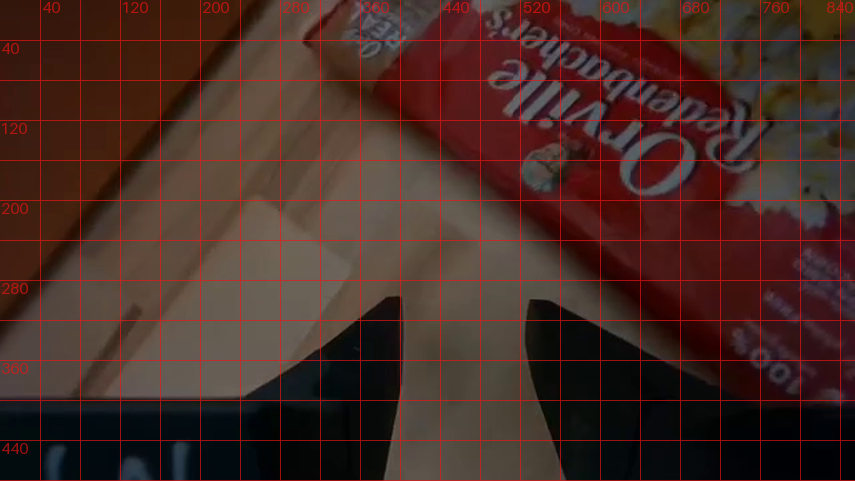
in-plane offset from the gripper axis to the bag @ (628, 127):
right: 4.0 centimeters; up: 4.6 centimeters
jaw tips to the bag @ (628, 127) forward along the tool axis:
1.5 centimeters
